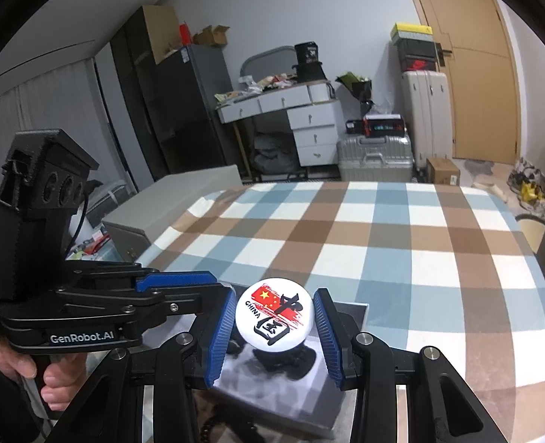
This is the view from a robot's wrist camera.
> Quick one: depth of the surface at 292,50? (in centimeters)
158.7 centimeters
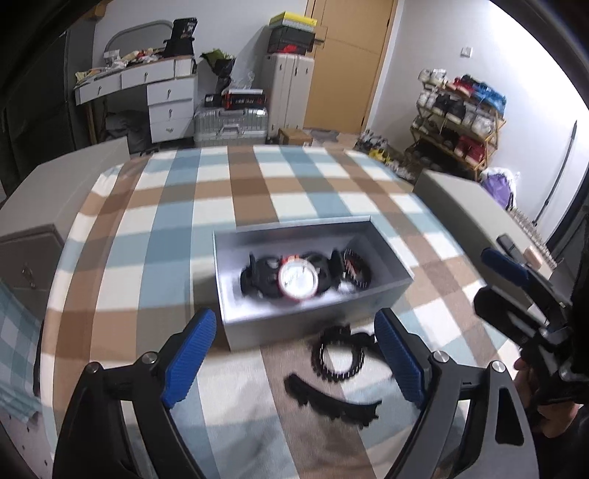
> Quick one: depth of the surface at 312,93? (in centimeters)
178.7 centimeters
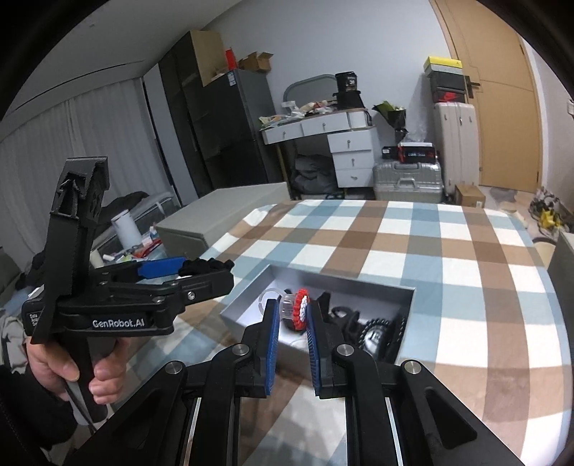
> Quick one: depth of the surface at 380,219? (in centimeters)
45.4 centimeters
